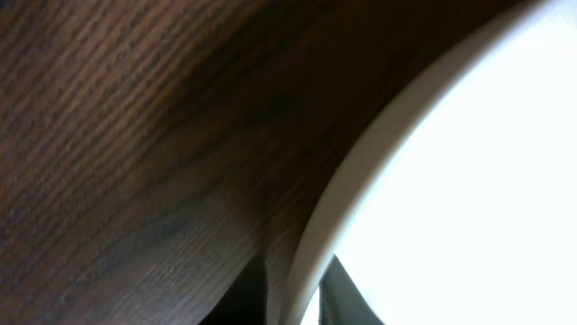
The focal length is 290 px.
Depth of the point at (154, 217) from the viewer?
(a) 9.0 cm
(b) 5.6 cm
(a)
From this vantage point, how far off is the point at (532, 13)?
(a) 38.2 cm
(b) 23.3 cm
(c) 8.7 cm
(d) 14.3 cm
(c)
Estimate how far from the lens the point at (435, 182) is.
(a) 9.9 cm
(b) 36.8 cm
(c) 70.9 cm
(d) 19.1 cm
(a)
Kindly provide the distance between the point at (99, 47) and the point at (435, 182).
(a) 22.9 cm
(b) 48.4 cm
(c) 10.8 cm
(c)
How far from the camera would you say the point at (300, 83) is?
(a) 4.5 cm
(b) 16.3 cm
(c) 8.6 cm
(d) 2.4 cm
(c)
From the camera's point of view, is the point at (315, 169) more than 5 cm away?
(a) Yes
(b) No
(a)
